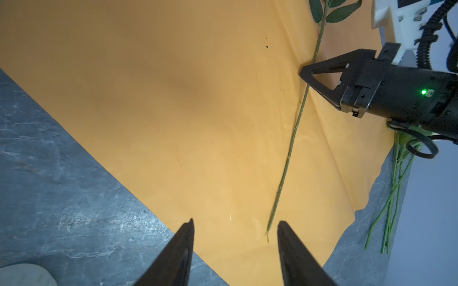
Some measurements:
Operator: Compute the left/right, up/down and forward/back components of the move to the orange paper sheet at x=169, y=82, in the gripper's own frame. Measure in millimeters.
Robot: left by 65 mm, up by 62 mm, forward by 123 mm
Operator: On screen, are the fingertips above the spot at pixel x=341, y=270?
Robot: yes
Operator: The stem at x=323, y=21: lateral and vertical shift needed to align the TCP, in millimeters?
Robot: right by 155 mm, up by 133 mm
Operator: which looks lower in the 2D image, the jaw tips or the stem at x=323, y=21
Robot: the jaw tips
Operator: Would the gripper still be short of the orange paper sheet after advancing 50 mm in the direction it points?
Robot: yes
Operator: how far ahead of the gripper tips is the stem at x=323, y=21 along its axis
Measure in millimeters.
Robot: 254 mm
